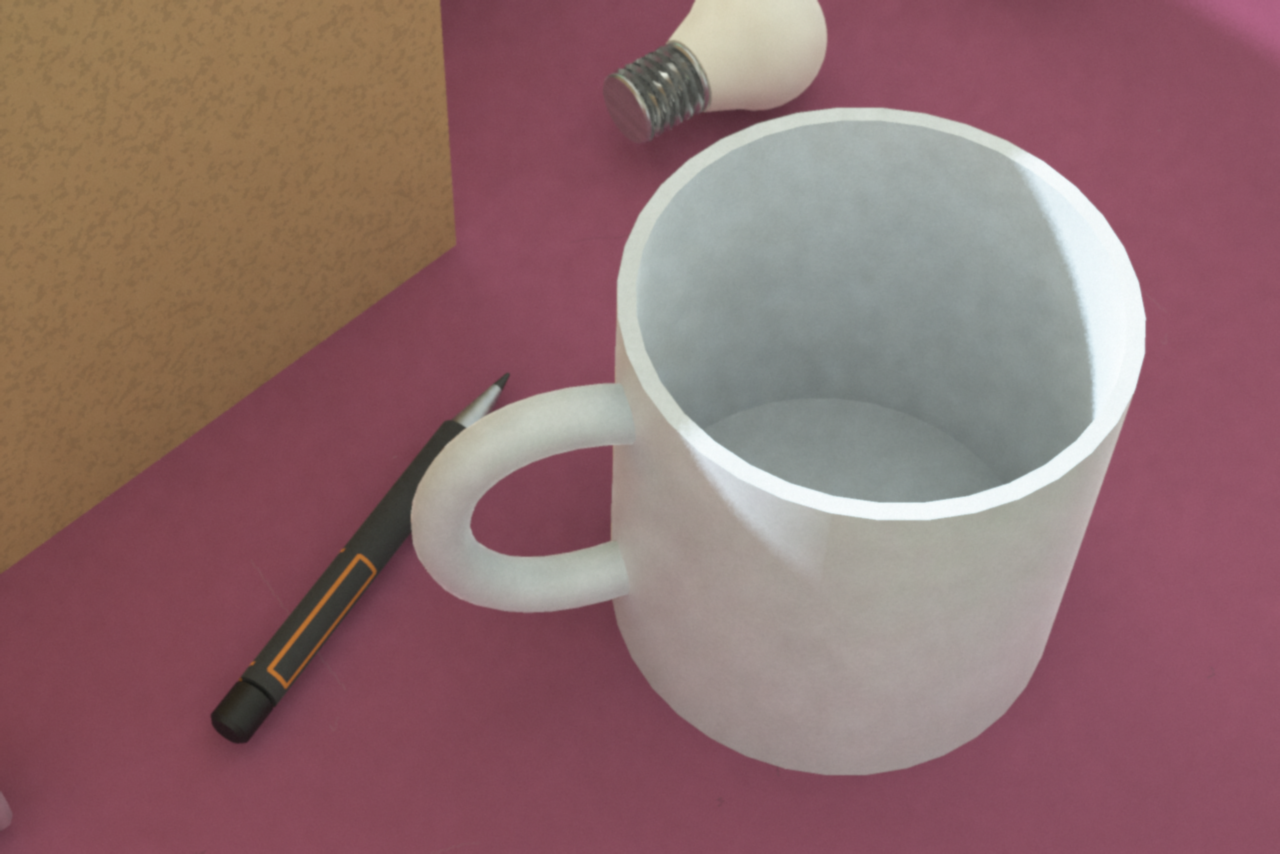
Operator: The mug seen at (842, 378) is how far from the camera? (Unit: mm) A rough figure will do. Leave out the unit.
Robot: 433
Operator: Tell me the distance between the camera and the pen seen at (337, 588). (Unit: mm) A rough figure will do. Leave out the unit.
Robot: 405
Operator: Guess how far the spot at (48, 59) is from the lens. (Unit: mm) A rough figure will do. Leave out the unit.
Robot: 341
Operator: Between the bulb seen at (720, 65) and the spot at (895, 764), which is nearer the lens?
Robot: spot at (895, 764)
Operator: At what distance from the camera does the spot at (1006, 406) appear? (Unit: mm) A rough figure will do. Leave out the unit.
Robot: 413
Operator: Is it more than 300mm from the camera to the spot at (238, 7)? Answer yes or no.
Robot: yes
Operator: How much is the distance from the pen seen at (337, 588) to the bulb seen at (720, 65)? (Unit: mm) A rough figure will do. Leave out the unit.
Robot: 143
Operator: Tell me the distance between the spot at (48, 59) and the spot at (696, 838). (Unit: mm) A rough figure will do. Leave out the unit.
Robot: 171
